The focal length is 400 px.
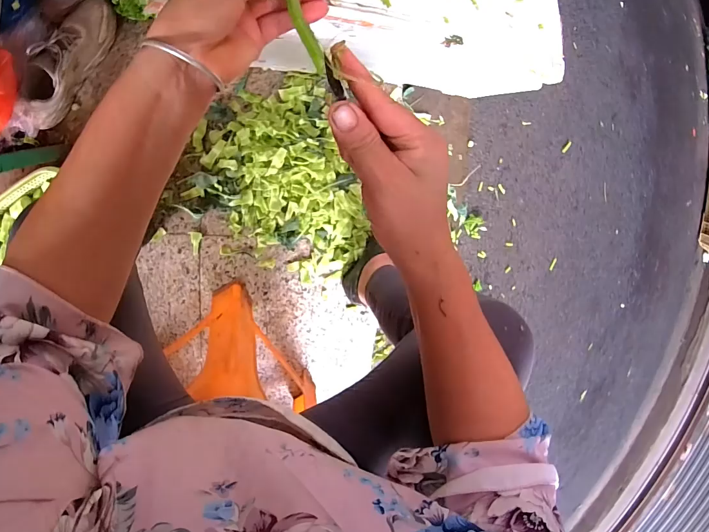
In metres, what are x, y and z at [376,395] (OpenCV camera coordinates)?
(0.027, 0.136, 0.410)

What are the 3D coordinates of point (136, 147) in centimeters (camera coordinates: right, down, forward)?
(-12.0, -7.1, 19.4)

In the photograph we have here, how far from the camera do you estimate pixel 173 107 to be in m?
0.202

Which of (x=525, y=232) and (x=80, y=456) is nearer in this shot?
(x=80, y=456)

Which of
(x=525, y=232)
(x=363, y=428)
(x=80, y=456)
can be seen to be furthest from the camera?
(x=525, y=232)

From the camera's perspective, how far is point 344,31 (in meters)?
0.448

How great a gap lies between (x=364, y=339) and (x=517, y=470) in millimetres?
588

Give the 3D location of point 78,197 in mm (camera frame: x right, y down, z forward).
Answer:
(-152, -42, 182)

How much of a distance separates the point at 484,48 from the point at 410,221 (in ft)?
1.288

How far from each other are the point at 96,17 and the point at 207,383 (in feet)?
2.109

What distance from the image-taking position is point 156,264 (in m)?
0.681

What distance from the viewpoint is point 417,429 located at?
37.2 cm

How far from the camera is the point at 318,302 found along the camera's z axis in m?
0.788

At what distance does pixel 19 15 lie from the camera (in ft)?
1.278

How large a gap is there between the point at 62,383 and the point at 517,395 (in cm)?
32.2

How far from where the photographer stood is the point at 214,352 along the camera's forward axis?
0.538 meters

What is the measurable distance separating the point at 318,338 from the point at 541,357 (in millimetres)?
953

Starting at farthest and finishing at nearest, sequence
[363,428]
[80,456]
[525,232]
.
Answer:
[525,232]
[363,428]
[80,456]

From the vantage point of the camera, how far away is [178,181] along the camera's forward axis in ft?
2.126

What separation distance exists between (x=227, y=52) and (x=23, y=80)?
0.542 m

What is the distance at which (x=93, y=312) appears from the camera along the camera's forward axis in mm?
213
